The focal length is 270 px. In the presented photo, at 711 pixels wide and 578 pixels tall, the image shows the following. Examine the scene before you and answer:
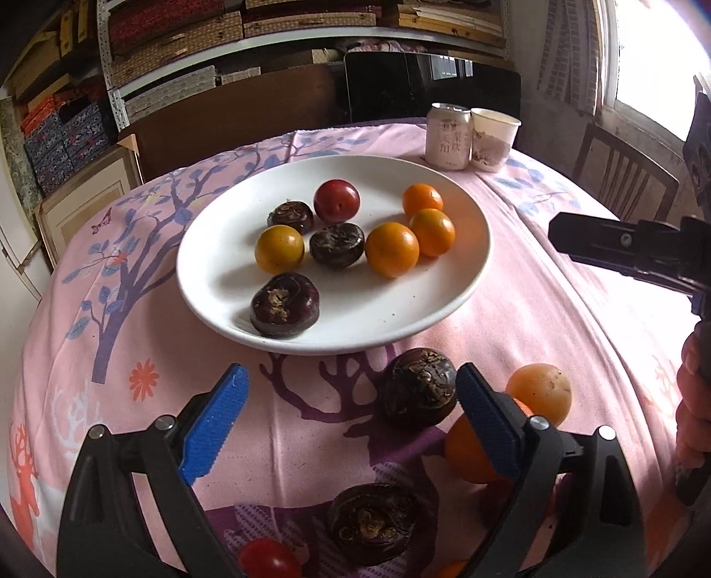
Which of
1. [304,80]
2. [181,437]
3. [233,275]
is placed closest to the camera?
[181,437]

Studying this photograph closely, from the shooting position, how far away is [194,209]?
308mm

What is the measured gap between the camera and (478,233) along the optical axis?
194 mm

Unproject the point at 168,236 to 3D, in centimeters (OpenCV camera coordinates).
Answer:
(-21.6, -6.6, 26.5)

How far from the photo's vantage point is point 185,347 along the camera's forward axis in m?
0.169

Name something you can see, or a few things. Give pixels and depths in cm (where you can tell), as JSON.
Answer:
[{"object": "red plum", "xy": [337, 200], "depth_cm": 22.2}, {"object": "pale yellow fruit", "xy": [539, 394], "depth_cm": 10.8}, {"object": "white plate", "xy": [445, 307], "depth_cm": 13.7}, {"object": "dark chestnut", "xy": [420, 387], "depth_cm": 11.9}, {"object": "wooden chair", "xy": [622, 174]}]

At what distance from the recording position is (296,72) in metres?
0.774

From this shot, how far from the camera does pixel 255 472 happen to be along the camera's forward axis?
117 millimetres

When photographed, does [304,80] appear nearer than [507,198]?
No

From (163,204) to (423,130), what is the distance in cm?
48.2

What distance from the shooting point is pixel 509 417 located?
0.230 ft

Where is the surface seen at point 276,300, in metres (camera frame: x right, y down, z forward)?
(-0.044, 0.004, 0.157)

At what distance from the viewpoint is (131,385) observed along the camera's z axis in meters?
0.146

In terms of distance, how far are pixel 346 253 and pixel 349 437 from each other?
0.384ft

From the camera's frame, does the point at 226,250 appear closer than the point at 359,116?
Yes

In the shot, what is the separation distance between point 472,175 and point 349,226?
0.236 m

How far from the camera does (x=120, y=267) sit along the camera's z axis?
0.789 feet

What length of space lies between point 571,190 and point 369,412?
41.3cm
